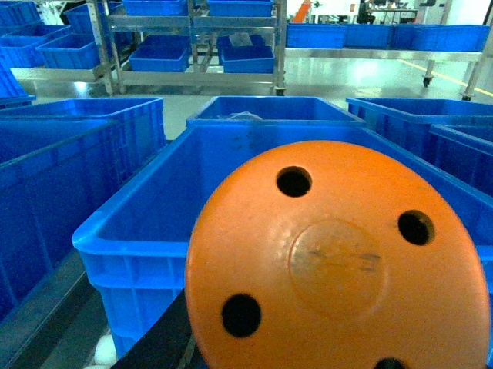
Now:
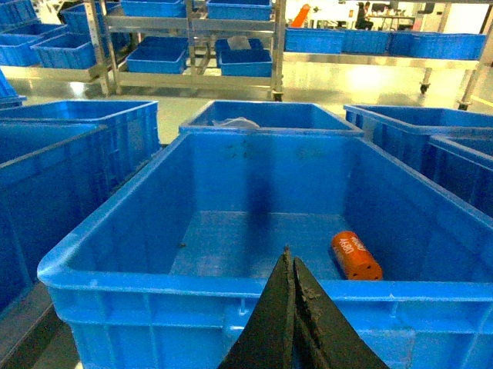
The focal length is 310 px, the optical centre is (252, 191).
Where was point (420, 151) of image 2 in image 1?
[422, 139]
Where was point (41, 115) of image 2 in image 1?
[51, 113]
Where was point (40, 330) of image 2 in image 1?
[64, 308]
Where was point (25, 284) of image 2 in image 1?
[47, 269]
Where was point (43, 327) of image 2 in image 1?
[67, 306]
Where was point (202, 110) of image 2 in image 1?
[207, 105]
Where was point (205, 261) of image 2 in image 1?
hidden
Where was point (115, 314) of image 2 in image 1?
[141, 279]
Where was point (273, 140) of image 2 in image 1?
[278, 131]
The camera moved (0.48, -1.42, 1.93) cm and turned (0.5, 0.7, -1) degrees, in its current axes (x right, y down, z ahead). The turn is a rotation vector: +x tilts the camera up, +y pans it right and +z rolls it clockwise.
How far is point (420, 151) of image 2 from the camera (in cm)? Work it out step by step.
In image 1: (422, 139)
Lens distortion: small
Corrected for the turn = (422, 139) rotated by (-0.5, -0.7, 1) degrees = (418, 145)
Shift in y = 145 − 151 = -6 px, too small to triangulate
Estimated depth ≈ 60.5 cm
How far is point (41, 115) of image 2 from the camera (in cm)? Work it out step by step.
In image 1: (51, 113)
Lens distortion: small
Corrected for the turn = (51, 113) rotated by (-0.5, -0.7, 1) degrees = (47, 112)
Shift in x = 47 − 41 = 6 px, too small to triangulate
Estimated depth ≈ 87.9 cm
